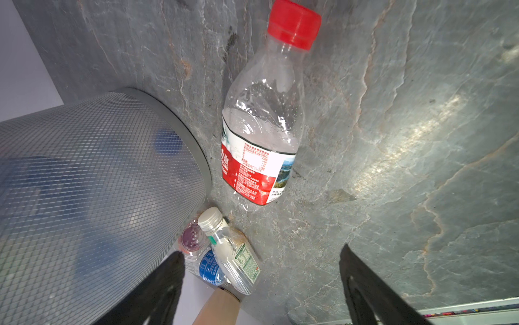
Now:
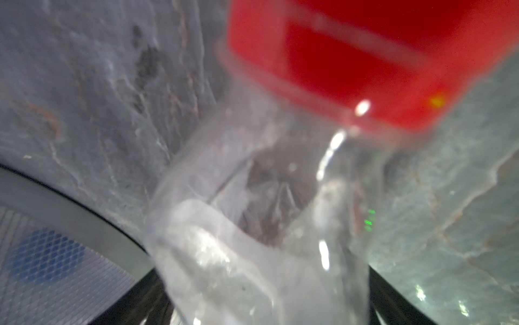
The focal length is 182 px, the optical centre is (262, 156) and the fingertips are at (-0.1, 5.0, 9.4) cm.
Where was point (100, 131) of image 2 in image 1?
[206, 72]
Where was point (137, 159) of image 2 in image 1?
[218, 87]
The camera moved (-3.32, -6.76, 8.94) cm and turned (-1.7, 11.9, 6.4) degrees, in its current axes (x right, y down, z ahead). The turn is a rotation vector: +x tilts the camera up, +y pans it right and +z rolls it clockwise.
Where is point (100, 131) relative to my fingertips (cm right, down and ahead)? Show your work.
Match in image 1: (206, 72)
Lens distortion: small, but non-square pixels can throw off triangulation
Estimated depth ≈ 8.0 cm
Right of the camera = (x - centre x) · depth / focal length = (100 - 262) · 8.0 / 182 = -7.1 cm
Down from the camera = (y - centre y) · depth / focal length = (131 - 156) · 8.0 / 182 = -1.1 cm
From the fingertips = (right, down, depth) - fingertips = (-7.1, -1.1, 8.0) - (-0.1, 5.0, 9.4) = (-7.0, -6.1, -1.4) cm
Between the fingers? no
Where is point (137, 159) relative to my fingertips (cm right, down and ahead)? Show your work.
Match in image 1: (218, 87)
Lens distortion: small, but non-square pixels can throw off triangulation
Estimated depth ≈ 8.7 cm
Right of the camera = (x - centre x) · depth / focal length = (137 - 262) · 8.7 / 182 = -6.0 cm
Down from the camera = (y - centre y) · depth / focal length = (159 - 156) · 8.7 / 182 = 0.1 cm
From the fingertips = (right, down, depth) - fingertips = (-6.0, 0.1, 8.7) - (-0.1, 5.0, 9.4) = (-5.9, -4.9, -0.7) cm
Between the fingers? no
